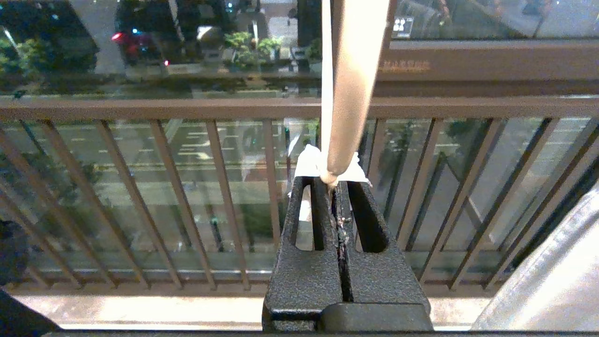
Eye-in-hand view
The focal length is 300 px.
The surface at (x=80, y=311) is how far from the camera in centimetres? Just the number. 111.3
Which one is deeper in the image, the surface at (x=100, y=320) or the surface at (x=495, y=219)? surface at (x=100, y=320)
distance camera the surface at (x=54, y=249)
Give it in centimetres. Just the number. 105.4
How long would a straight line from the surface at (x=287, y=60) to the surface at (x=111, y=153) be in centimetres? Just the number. 52.4
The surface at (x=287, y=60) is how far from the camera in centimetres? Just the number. 55.6
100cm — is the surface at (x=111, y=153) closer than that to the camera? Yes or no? yes
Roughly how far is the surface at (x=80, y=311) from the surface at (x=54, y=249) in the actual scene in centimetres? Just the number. 25.6
